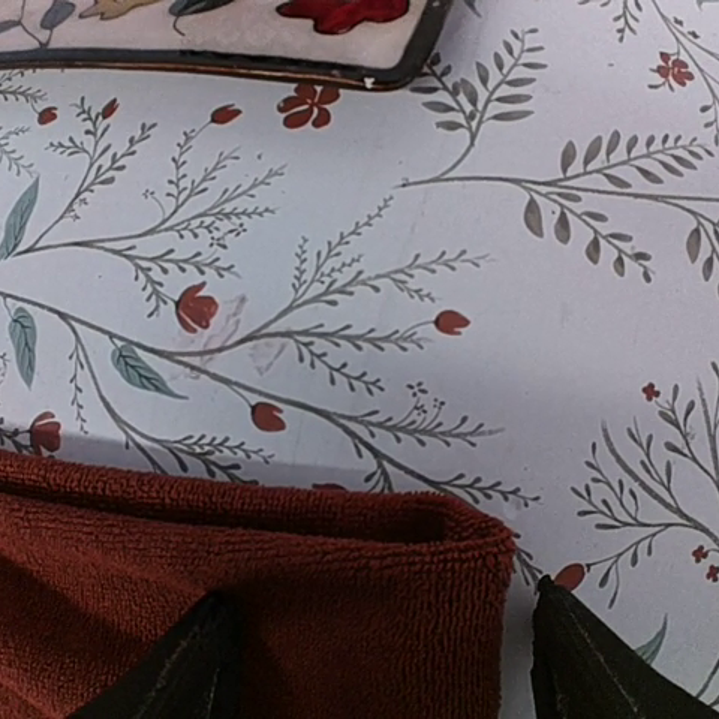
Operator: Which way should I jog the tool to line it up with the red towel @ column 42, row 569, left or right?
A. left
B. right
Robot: A
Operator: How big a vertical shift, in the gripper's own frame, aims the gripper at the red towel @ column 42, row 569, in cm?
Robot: 0.5 centimeters up
